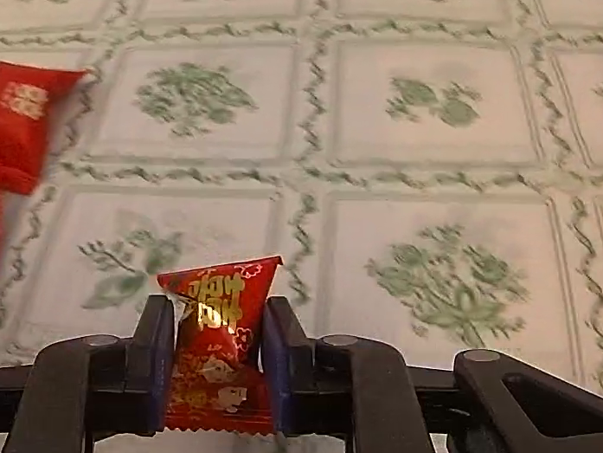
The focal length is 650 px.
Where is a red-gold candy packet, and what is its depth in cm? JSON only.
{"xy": [215, 381], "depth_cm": 13.3}
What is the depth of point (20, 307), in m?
0.216
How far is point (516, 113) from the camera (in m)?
0.243
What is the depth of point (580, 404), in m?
0.070
